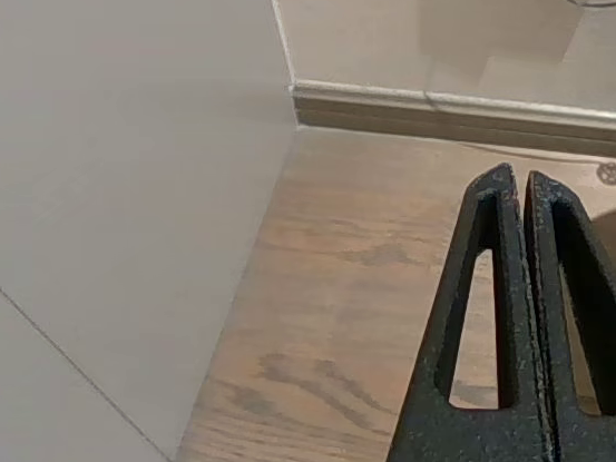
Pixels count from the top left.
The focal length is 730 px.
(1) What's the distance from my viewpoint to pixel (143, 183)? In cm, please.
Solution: 72.7 centimetres.
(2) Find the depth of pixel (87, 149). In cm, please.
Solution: 63.2 centimetres.
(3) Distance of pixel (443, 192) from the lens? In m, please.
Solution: 1.050 metres.
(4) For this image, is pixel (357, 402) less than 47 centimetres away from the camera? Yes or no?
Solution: No.
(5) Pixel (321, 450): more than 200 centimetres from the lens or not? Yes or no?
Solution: No.
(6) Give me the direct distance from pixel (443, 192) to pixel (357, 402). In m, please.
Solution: 0.343 metres.
